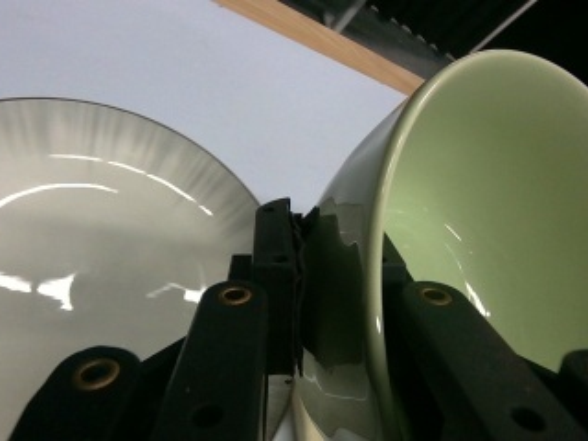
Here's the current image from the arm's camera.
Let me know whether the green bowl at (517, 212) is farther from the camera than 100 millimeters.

yes

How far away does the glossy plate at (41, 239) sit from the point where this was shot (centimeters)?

16.8 centimeters

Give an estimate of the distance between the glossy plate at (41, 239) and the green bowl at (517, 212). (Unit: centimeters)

20.6 centimeters

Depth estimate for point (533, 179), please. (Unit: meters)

0.164 meters

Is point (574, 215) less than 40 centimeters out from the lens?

yes

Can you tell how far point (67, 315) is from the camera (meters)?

0.161 meters

